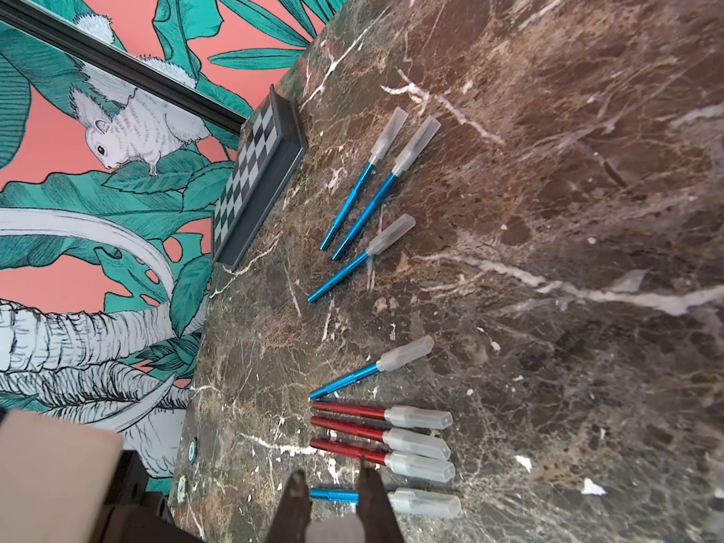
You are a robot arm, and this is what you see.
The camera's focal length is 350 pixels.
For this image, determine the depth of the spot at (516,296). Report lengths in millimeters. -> Roughly 202 millimeters.
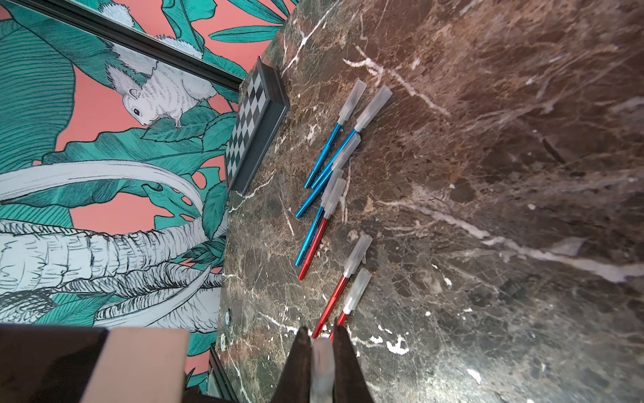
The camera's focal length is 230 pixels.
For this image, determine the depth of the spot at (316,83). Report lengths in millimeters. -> Roughly 333 millimeters.
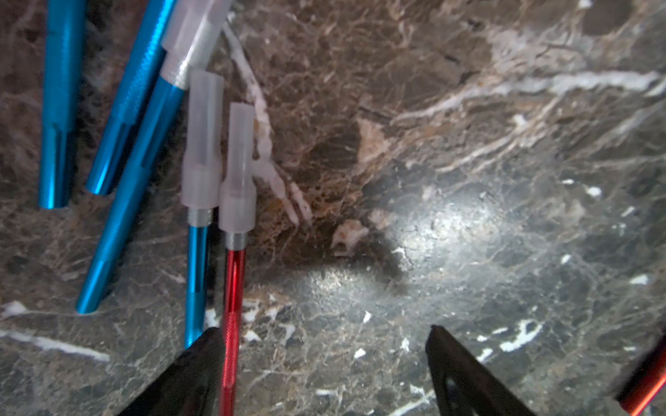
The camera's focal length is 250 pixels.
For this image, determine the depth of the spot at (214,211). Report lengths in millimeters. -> Roughly 94 millimeters.
